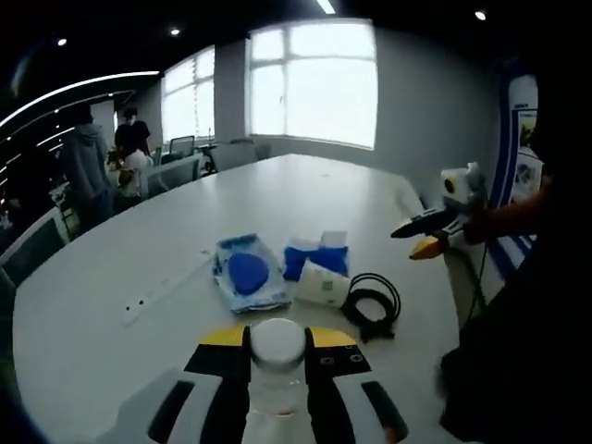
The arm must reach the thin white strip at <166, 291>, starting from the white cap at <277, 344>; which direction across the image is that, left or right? left
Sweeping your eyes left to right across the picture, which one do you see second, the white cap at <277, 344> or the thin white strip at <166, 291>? the white cap
